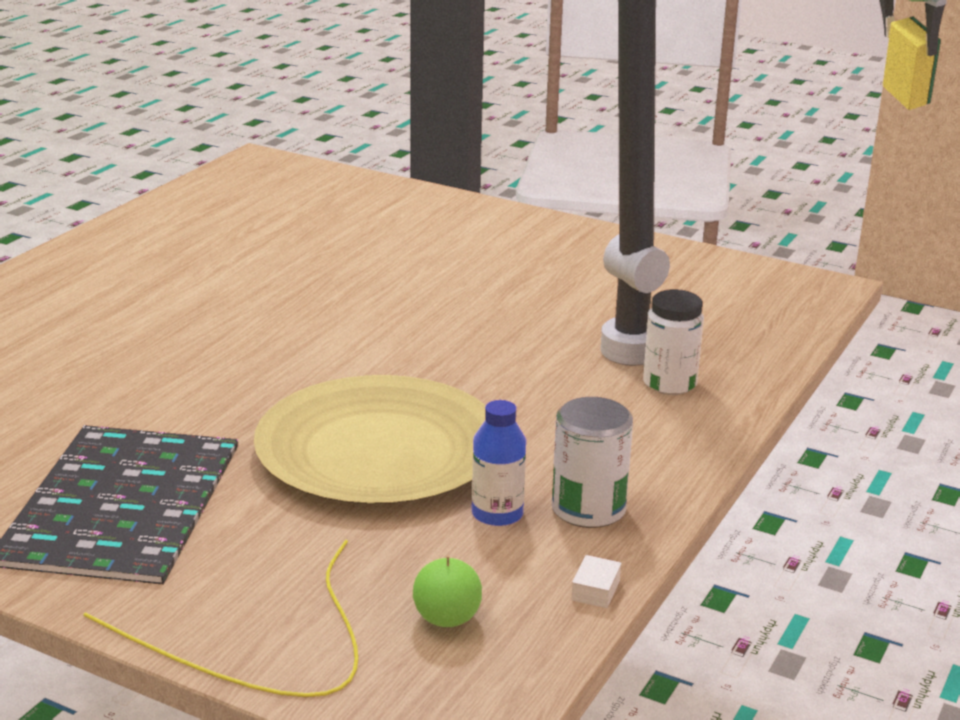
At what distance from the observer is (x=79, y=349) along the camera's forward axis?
5.836 ft

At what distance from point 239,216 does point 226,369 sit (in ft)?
1.507

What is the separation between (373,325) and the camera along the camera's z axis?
1.851 metres

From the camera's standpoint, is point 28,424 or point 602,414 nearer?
point 602,414

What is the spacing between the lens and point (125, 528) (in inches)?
56.64

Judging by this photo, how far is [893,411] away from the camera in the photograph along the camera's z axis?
3284mm

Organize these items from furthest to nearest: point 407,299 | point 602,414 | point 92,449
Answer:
point 407,299, point 92,449, point 602,414

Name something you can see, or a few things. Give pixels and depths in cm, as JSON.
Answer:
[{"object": "sponge", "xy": [909, 64], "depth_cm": 184.6}, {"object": "bottle", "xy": [498, 466], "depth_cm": 144.1}]

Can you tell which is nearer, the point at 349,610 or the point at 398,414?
the point at 349,610

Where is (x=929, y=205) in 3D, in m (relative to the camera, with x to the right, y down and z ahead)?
(1.086, -0.373, 3.654)

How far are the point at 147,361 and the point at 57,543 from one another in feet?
1.252

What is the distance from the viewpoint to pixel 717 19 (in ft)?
10.793

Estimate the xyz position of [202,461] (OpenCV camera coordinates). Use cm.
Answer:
(-28.4, 10.4, 154.8)

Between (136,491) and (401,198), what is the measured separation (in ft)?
2.762

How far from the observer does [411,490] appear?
1503 mm

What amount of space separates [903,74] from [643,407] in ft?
1.833

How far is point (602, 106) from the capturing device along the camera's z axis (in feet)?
16.676

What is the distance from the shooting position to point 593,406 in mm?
1462
